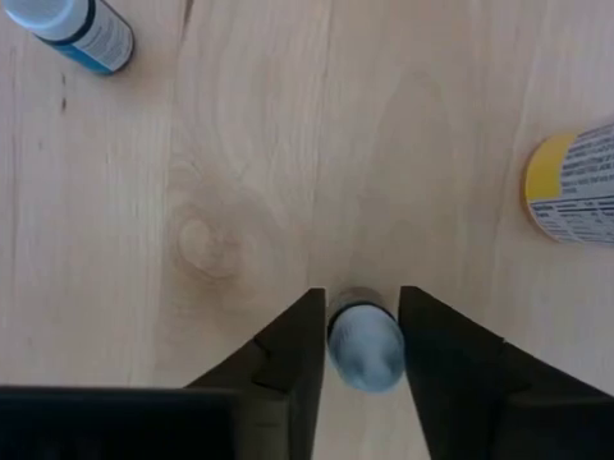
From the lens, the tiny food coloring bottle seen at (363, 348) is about 9 centimetres away.
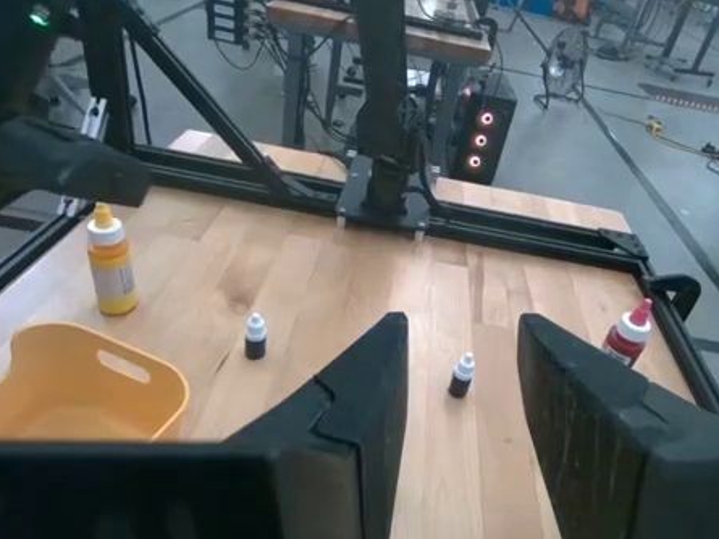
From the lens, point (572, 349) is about 8 centimetres away.
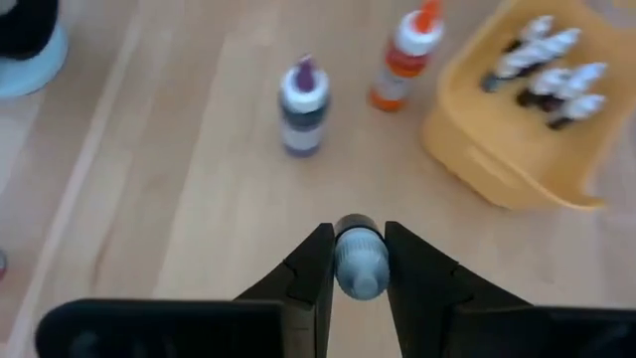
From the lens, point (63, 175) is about 27 centimetres away.
